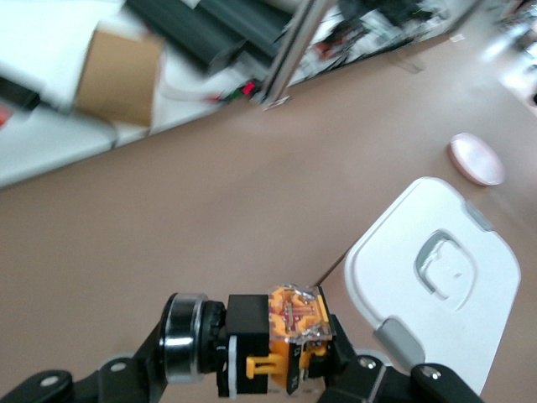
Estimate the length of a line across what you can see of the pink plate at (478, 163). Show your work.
Physical span: about 18.5 cm
Edges: (453, 137), (499, 183)
Span in pixels = sqrt((499 - 453)^2 + (183 - 137)^2) = 65 px
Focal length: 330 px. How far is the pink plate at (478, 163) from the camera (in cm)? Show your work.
Distance from the camera = focal length * physical span / span in pixels = 330 * 18.5 / 65 = 93.9 cm
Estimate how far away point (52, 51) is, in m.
0.536
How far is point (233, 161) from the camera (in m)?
0.619
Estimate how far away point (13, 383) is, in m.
0.356
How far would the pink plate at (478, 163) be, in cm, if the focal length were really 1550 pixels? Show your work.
Distance from the camera = focal length * physical span / span in pixels = 1550 * 18.5 / 65 = 441.2 cm
